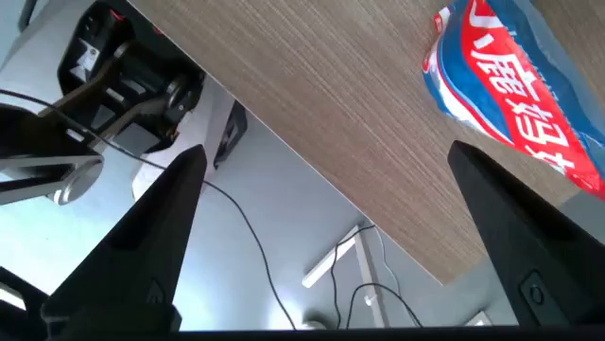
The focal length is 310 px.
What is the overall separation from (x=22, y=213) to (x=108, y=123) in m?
0.81

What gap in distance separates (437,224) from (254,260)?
0.99m

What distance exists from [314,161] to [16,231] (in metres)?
1.43

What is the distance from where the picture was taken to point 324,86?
0.904 feet

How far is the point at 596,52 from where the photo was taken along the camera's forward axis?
0.27m

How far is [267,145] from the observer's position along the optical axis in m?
1.05

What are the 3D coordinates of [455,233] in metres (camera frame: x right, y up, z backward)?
(0.168, -0.071, -0.334)

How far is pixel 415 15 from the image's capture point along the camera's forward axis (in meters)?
0.26

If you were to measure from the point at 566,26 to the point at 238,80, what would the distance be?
28.3cm

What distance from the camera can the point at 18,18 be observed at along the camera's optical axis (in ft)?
2.99

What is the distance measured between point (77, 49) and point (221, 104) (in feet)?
1.22

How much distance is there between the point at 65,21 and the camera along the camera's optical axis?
0.75 m

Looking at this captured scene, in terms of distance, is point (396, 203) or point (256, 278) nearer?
point (396, 203)

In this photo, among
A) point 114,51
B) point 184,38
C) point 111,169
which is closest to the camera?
point 184,38

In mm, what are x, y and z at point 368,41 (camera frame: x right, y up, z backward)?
(57, 108, -262)

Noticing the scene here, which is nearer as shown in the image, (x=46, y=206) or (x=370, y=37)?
(x=370, y=37)

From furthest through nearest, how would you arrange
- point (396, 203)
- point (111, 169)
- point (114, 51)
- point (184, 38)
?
point (111, 169)
point (114, 51)
point (396, 203)
point (184, 38)

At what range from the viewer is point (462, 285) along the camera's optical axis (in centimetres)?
133.8

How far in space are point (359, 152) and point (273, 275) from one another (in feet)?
3.42

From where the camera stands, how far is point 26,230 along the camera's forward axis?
1169 mm

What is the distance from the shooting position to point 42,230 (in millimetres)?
1171

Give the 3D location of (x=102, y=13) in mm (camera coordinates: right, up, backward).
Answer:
(-479, 371, -738)
